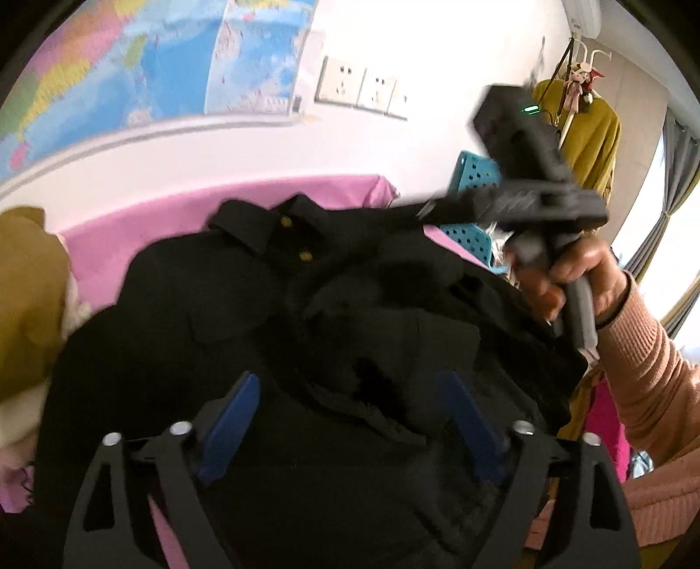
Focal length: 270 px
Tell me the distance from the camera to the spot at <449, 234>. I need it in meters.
Depth: 0.870 metres.
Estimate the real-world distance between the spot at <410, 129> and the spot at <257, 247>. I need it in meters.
The distance is about 0.474 metres.
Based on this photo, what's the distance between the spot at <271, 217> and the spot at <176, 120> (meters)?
That's roughly 0.193 metres.
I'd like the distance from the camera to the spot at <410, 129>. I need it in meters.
0.513 metres, roughly.
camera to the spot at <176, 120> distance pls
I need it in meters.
That's 0.226 metres.
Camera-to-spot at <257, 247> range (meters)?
0.275 metres or so.
